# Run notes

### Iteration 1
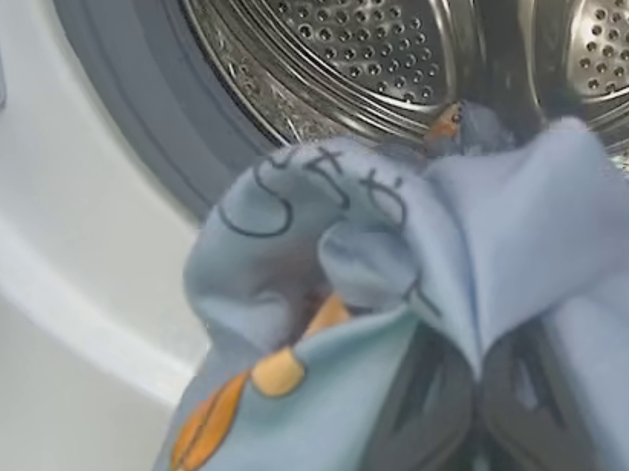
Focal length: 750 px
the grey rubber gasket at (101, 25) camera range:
11 inches
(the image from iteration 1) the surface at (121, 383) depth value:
14 inches

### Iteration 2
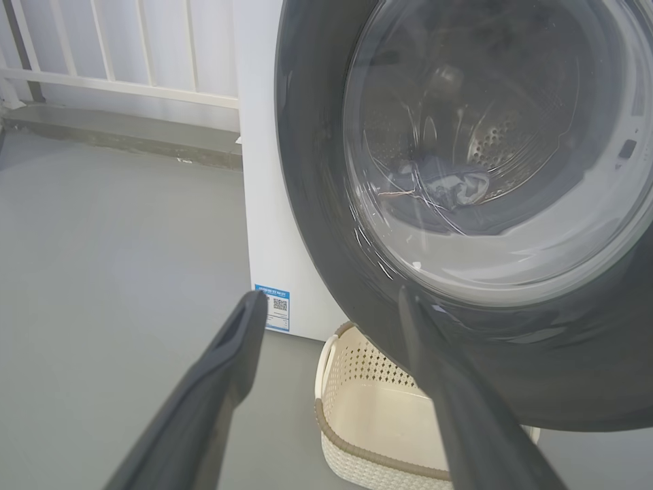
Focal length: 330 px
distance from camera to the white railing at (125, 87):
48 inches

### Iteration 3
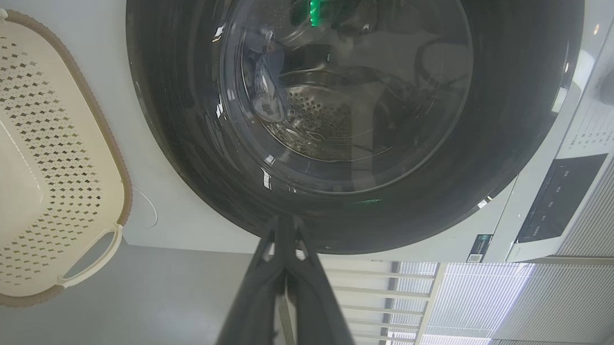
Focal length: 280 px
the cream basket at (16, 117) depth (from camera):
13 inches
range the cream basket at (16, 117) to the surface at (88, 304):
13 inches
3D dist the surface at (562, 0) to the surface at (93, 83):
20 inches
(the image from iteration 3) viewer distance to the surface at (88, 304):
17 inches
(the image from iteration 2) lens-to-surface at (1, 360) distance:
22 inches
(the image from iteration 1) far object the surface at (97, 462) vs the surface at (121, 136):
the surface at (97, 462)
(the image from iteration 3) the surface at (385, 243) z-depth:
15 inches
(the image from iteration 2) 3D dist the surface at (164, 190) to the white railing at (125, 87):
19 inches
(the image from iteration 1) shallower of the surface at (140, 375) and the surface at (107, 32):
the surface at (107, 32)
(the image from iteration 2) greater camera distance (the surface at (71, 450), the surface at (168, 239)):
the surface at (168, 239)
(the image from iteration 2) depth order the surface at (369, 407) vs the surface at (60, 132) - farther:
the surface at (60, 132)
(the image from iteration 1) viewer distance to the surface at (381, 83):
21 inches
